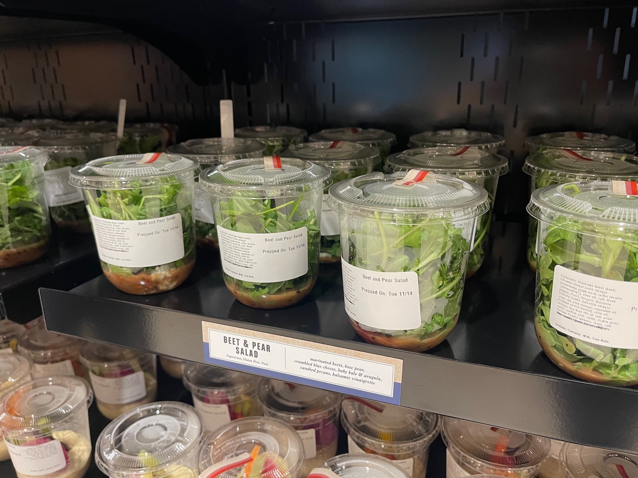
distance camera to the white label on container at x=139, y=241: 57.0 centimetres
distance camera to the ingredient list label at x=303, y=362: 52.5 centimetres
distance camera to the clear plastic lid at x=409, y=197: 48.7 centimetres
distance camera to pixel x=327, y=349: 51.5 centimetres
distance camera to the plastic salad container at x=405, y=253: 47.8 centimetres
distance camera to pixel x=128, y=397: 79.0 centimetres
